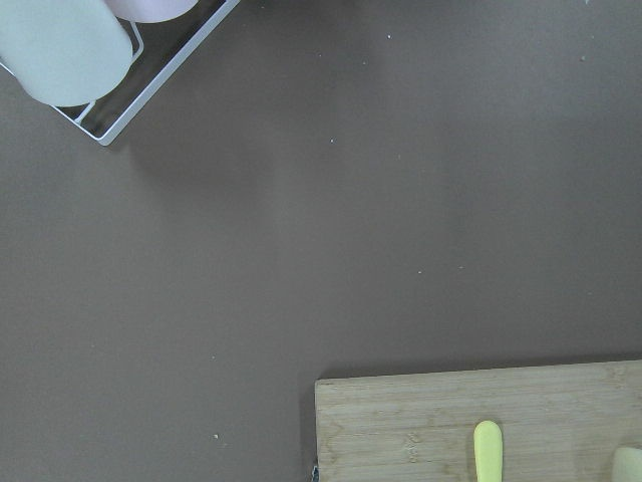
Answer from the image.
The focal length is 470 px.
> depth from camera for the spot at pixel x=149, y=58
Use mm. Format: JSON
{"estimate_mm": 396}
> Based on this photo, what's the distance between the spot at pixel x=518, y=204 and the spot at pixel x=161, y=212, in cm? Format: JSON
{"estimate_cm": 30.4}
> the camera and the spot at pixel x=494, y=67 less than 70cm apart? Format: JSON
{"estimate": true}
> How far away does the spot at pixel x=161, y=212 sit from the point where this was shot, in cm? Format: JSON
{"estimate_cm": 38.3}
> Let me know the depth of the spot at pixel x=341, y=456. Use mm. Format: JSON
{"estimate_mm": 352}
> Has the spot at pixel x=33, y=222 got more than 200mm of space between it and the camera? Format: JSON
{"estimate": true}
